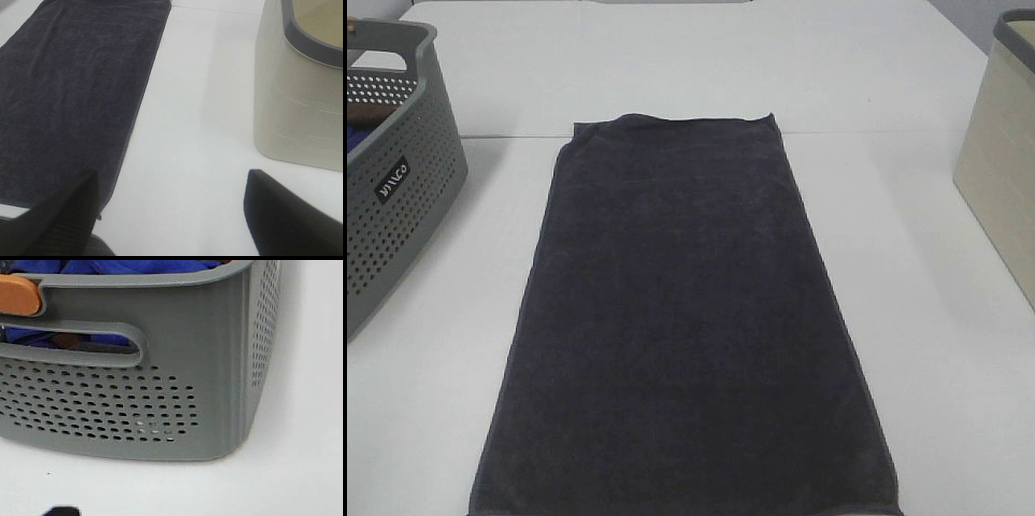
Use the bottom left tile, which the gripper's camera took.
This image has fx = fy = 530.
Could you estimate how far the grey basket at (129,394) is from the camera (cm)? 37.1
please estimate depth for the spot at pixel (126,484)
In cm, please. 42.9
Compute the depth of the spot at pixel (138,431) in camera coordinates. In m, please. 0.405
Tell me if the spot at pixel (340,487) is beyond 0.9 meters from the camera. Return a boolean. False
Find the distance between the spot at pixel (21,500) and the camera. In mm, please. 431
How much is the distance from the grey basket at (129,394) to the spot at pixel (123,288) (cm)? 9.6
